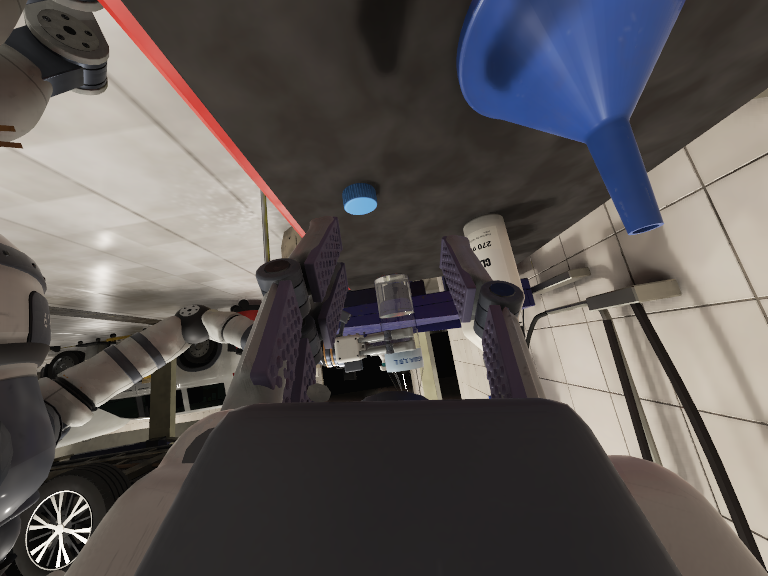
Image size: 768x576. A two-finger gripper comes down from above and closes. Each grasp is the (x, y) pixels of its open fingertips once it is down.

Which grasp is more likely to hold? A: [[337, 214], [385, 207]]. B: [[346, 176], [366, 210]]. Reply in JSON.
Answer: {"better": "B", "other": "misses"}

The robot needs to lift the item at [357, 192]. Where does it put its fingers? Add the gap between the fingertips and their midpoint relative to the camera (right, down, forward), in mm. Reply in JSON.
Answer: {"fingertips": [[332, 198], [385, 191]], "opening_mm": 54, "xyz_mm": [-25, -94, 274]}

